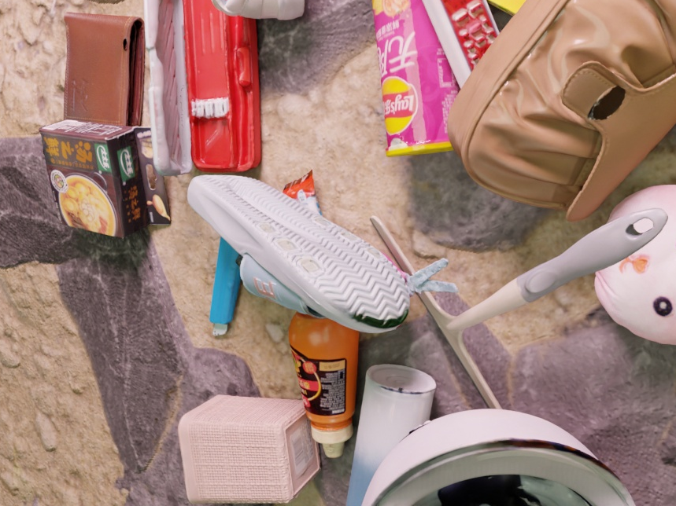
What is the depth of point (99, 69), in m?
0.776
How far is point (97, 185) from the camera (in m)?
0.751
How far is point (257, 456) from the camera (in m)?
0.674
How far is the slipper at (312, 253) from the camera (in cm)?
64.2
